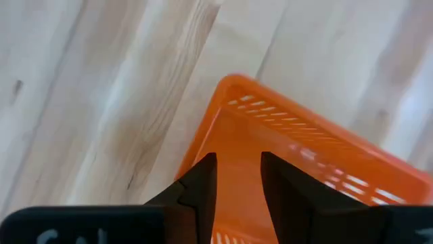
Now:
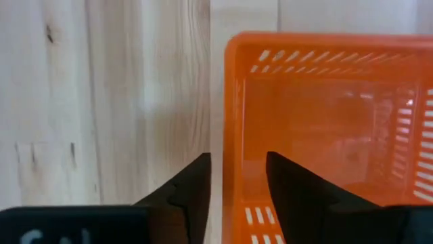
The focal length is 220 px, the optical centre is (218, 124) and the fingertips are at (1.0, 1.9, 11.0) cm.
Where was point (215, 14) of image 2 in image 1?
[217, 28]
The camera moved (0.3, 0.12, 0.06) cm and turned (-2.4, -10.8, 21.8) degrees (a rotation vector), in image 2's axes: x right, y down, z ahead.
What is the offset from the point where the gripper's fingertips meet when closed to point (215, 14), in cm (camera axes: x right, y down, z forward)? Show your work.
In image 1: (217, 28)
Lens distortion: small
Without the rotation = (217, 28) rotated by (2.4, 10.8, -21.8) degrees = (220, 16)
Parallax in x = 220 - 215 = 5 px, too small to triangulate
Estimated depth ≈ 13.8 cm
Right of the camera = (x - centre x) × depth / focal length = (215 - 218) × 13.8 / 220 = -0.2 cm
Down from the camera = (y - centre y) × depth / focal length = (14 - 124) × 13.8 / 220 = -6.9 cm
Offset = (right, down, depth) - fingertips = (-0.2, -6.9, 13.8) - (1.0, 1.9, 11.0) = (-1.2, -8.8, 2.8) cm
Between the fingers? no
